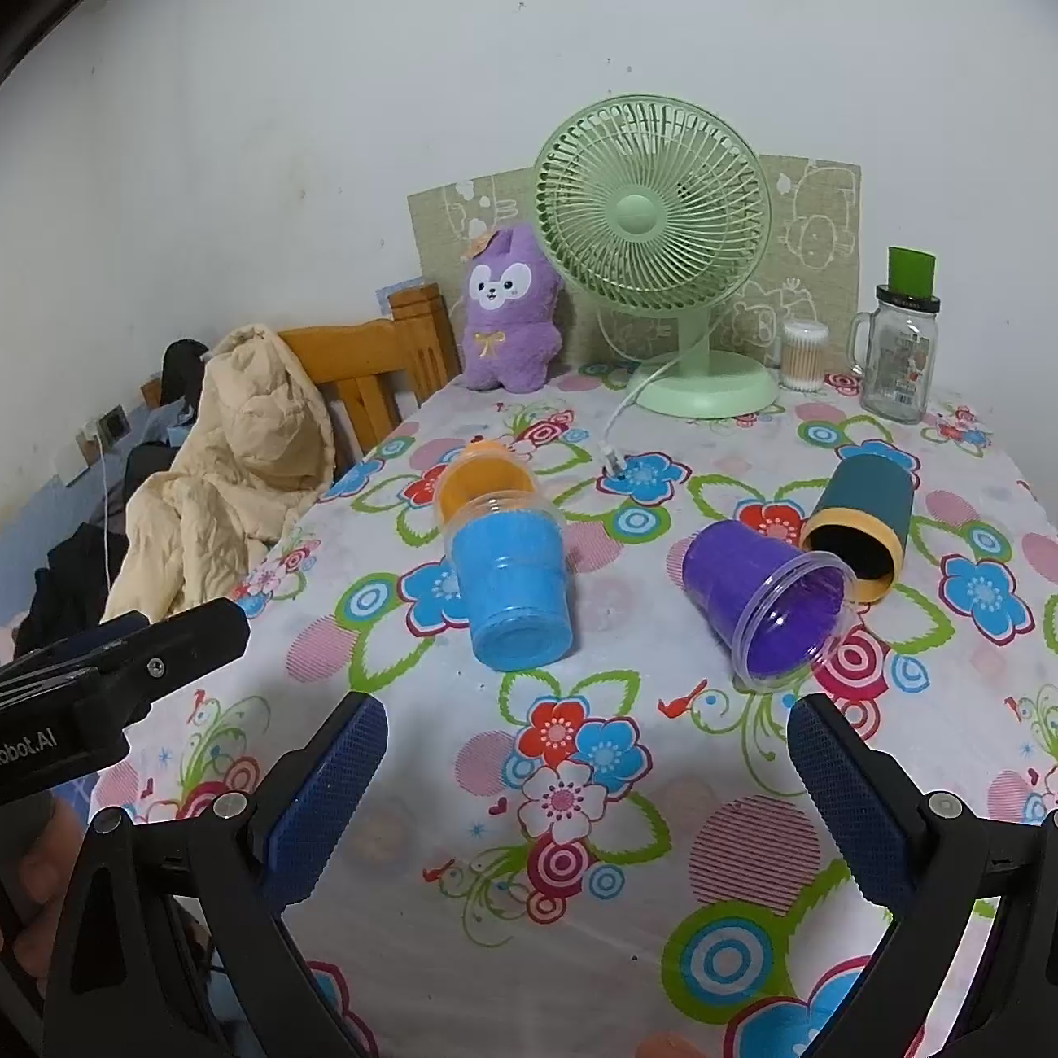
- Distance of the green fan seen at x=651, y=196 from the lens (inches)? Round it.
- It's roughly 13 in from the lens.
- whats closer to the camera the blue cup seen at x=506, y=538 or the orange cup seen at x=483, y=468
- Pretty sure it's the blue cup.
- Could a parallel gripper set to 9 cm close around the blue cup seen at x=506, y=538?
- yep
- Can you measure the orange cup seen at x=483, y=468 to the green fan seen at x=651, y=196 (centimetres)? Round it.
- Looks like 26 cm.
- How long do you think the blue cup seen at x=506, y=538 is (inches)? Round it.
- 4 in.
